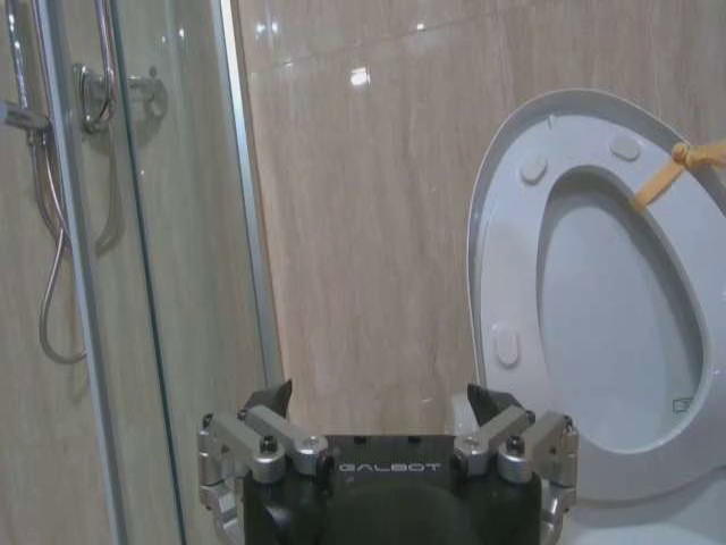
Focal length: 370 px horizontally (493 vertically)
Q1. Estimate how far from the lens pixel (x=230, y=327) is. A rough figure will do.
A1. ~75 centimetres

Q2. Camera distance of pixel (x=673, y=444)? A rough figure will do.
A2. ~44 centimetres

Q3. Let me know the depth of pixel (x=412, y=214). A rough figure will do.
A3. ~84 centimetres

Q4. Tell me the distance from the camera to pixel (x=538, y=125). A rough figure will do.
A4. ~58 centimetres

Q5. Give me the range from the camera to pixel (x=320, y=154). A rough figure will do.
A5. ~86 centimetres

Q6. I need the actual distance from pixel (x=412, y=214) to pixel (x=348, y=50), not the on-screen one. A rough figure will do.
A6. ~33 centimetres

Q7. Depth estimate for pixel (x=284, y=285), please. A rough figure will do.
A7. ~87 centimetres

